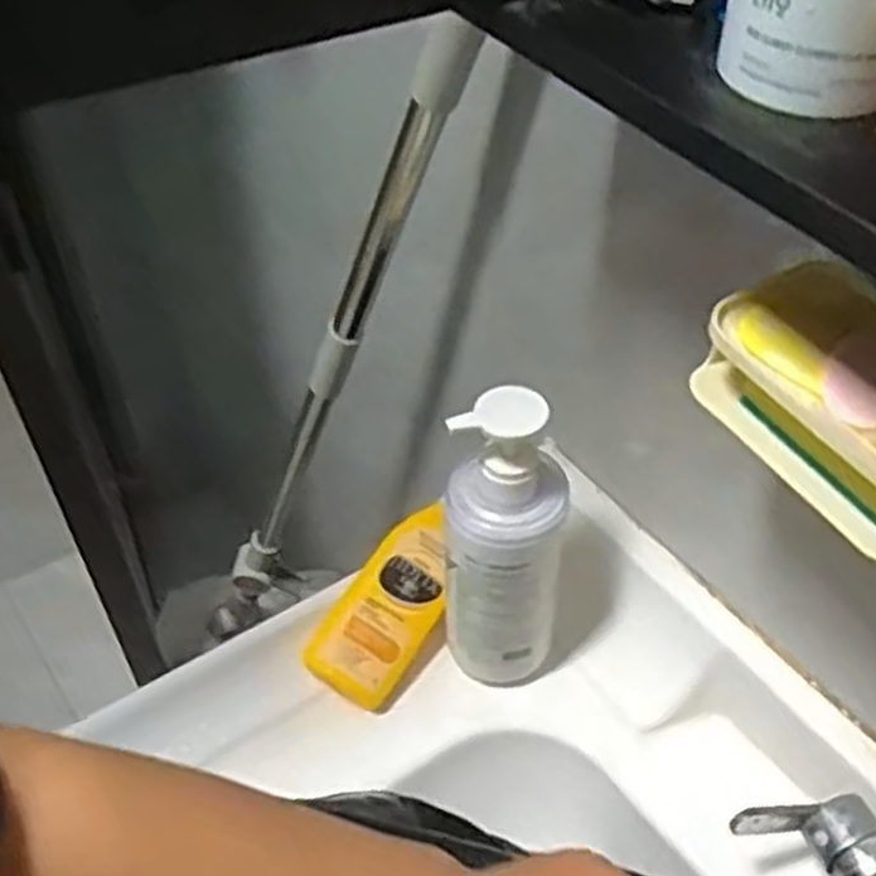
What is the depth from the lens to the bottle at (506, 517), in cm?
64.6
